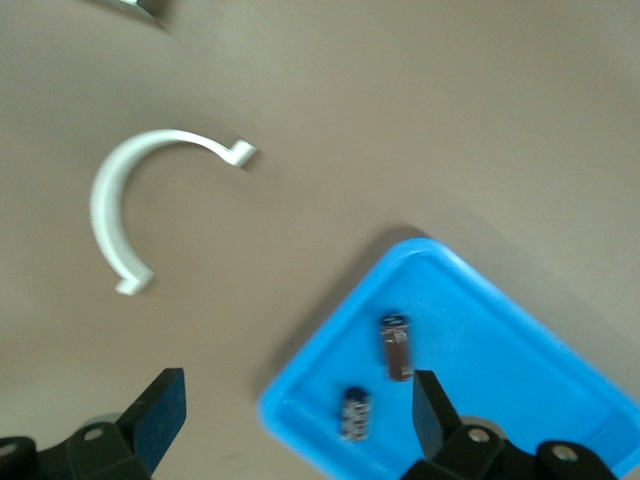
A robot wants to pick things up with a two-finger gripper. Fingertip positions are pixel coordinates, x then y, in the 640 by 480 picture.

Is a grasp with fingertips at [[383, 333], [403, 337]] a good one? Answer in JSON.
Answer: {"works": false, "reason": "too_narrow"}

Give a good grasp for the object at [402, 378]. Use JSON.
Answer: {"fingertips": [[370, 342], [418, 342]]}

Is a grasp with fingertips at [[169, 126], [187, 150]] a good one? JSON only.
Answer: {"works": false, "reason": "off_balance"}

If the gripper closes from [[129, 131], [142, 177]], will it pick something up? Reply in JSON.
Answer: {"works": true}

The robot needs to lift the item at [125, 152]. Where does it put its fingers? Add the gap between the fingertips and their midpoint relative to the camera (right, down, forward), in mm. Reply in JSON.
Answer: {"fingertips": [[111, 152], [138, 176]], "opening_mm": 34, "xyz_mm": [-195, -78, 379]}

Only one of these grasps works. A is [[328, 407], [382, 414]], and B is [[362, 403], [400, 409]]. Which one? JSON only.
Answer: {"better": "A", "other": "finger_hits_object"}

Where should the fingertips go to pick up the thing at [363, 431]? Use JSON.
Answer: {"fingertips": [[334, 408], [377, 411]]}

